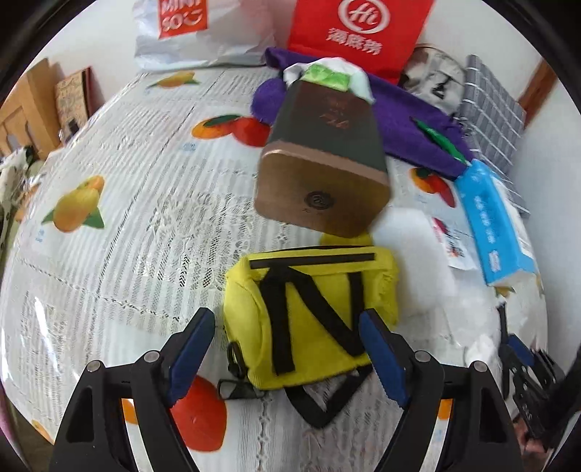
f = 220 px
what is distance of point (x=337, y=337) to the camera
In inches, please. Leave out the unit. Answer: 4.6
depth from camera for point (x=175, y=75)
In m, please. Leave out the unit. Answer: 0.239
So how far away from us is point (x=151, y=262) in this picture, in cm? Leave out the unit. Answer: 13.0
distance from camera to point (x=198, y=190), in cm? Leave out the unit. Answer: 16.0
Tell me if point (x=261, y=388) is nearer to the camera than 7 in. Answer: yep
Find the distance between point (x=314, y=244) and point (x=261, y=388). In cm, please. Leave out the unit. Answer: 10.2
